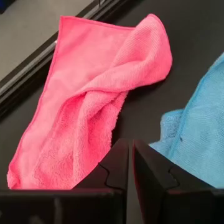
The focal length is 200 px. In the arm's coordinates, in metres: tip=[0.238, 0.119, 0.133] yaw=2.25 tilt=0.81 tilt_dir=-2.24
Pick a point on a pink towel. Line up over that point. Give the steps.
Pink towel: at (91, 99)
Spot straight below the gripper: (147, 179)
Gap right in the image ≈ -0.063 m
Gap up in the image ≈ 0.100 m
Image right, in the arm's axes = (cos(yaw), sin(yaw)) = (cos(2.25), sin(2.25)) = (-0.628, 0.778)
Image up, in the arm's axes = (-sin(yaw), cos(yaw)) = (-0.778, -0.628)
Move = gap right * image right + gap up * image up = -0.063 * (-0.628, 0.778) + 0.100 * (-0.778, -0.628) = (-0.038, -0.112) m
Target = tip + move = (0.238, 0.119) + (-0.038, -0.112) = (0.200, 0.007) m
Distance to move = sqrt((-0.038)^2 + (-0.112)^2) = 0.118 m
Lined up to begin with (within 0.02 m)? 0.118 >= 0.02, so no
